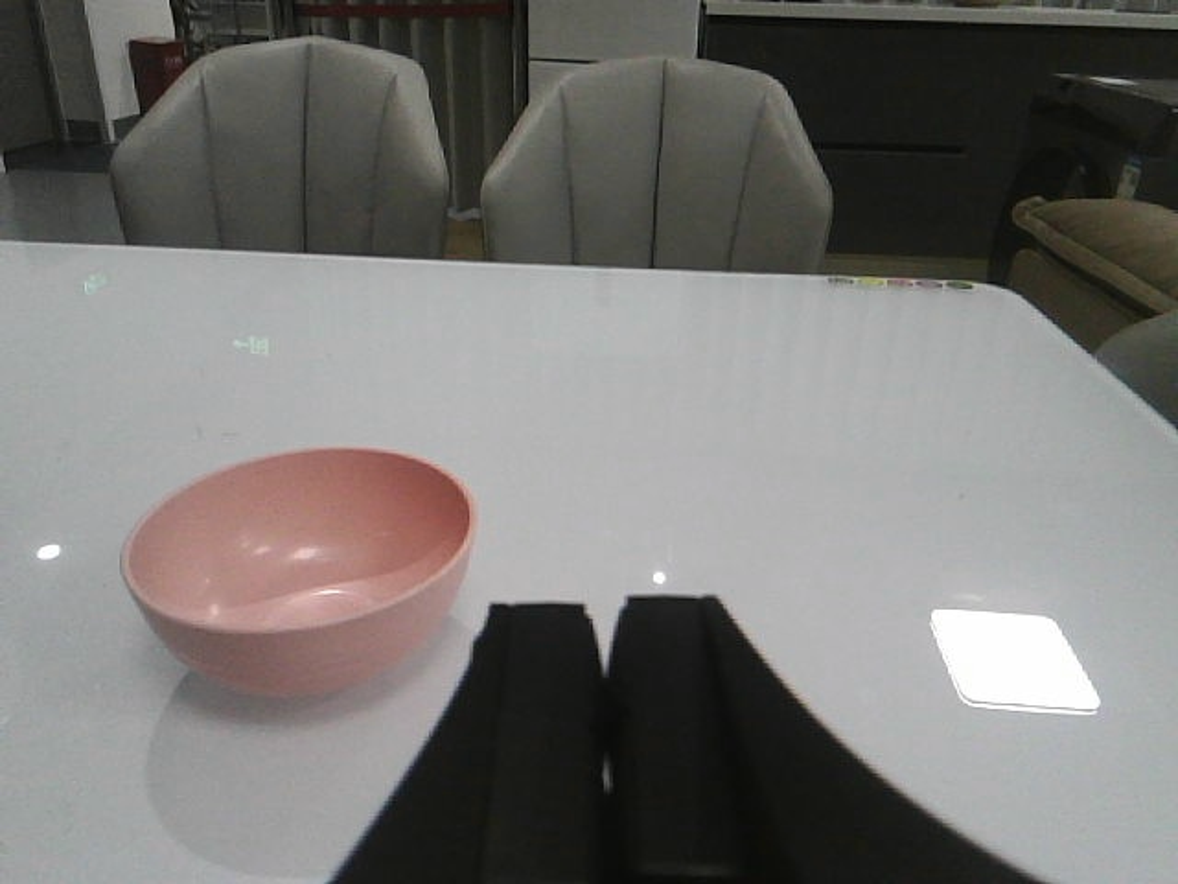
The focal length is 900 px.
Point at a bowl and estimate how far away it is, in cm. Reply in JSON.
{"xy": [291, 571], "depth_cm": 40.5}
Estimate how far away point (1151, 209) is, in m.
1.40
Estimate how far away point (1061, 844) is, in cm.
30.8
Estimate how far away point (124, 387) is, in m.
0.62
